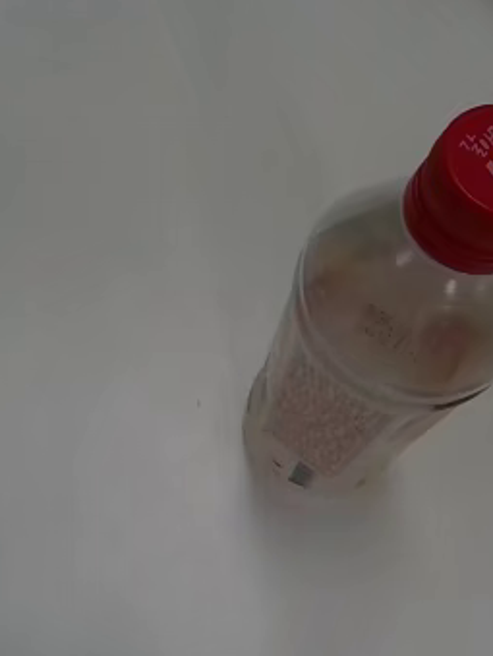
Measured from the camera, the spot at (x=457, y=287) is 17.8 centimetres away.
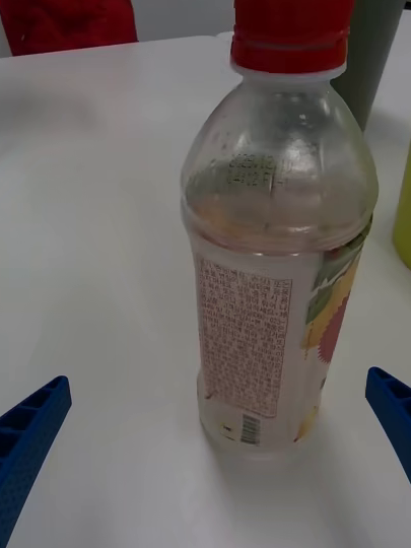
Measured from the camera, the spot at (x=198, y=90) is 67.0 centimetres away.
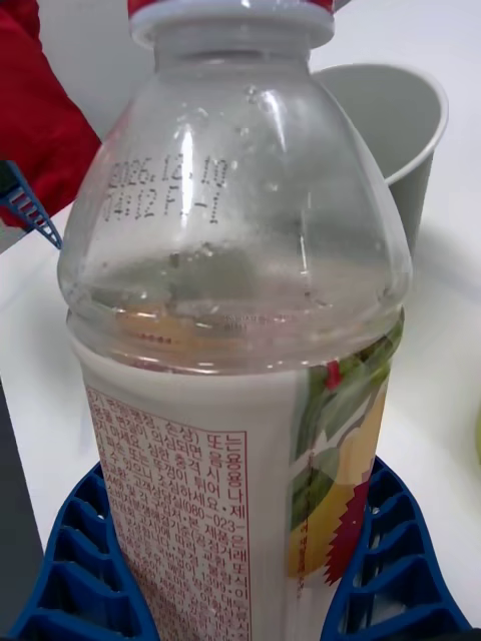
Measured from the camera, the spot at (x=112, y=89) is 137.6 centimetres away.
